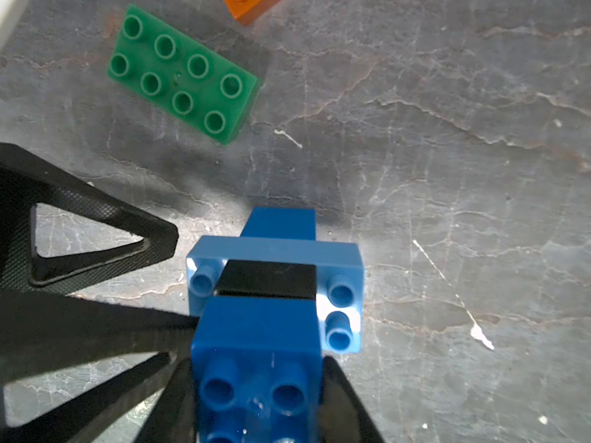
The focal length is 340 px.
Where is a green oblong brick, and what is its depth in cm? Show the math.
Position in the image: (184, 82)
Edge pixels: (118, 38), (246, 114)
Apparent span = √((246 − 118)² + (114 − 38)²) = 149 px
True span ≈ 6.5 cm
Depth = focal length × true span ÷ apparent span = 340 × 6.5 ÷ 149 = 14.8 cm
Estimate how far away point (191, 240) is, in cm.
18.8
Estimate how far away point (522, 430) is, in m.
0.181
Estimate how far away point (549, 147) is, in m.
0.150
